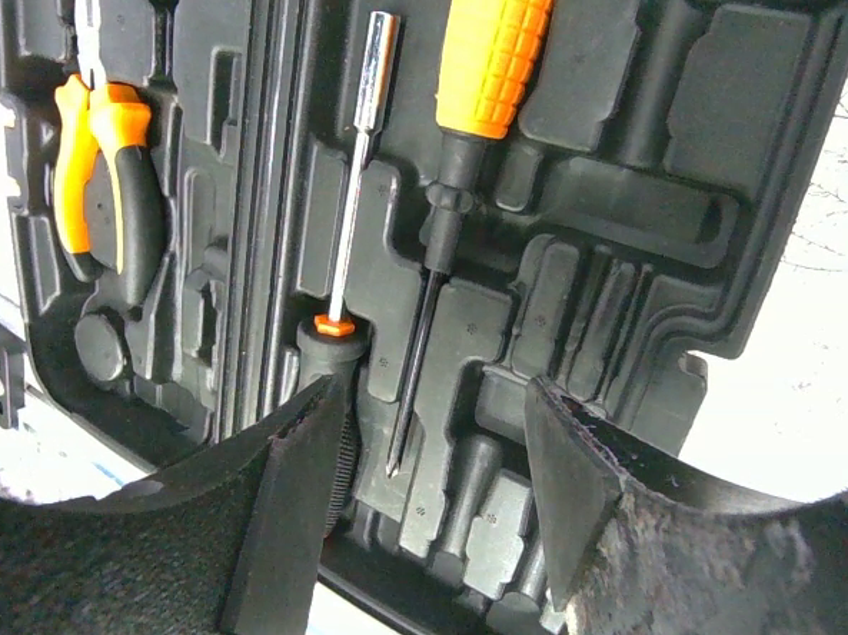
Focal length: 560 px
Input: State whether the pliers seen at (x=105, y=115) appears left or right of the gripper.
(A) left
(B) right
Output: A
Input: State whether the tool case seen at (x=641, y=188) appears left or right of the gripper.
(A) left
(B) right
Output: B
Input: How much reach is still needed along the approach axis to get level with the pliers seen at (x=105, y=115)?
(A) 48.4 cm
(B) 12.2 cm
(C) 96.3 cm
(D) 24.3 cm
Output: B
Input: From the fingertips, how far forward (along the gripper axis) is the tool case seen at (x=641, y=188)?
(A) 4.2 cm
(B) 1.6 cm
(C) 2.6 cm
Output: A
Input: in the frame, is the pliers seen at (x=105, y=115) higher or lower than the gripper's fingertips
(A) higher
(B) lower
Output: A
